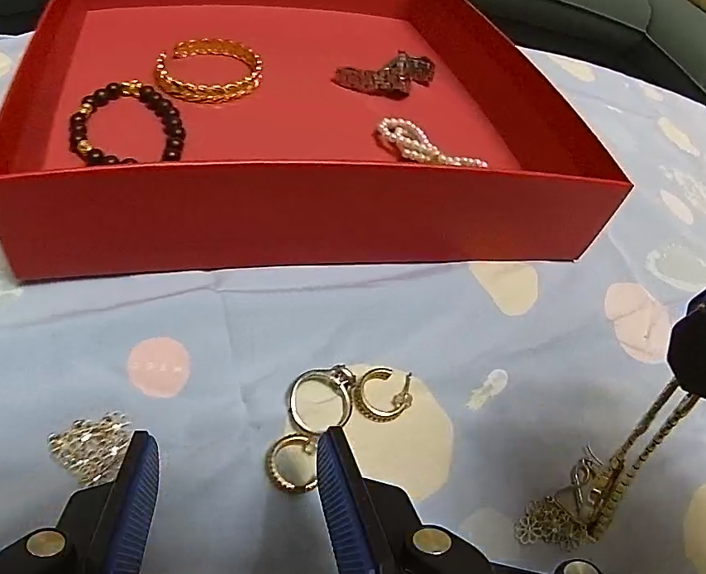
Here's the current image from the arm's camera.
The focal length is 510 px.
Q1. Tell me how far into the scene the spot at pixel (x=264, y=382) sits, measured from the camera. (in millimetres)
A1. 151

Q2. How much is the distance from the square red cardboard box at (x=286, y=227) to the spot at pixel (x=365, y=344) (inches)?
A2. 2

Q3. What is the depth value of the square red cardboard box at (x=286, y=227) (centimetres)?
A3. 16

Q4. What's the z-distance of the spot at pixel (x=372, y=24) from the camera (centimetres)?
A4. 33

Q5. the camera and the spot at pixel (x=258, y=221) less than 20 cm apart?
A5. yes

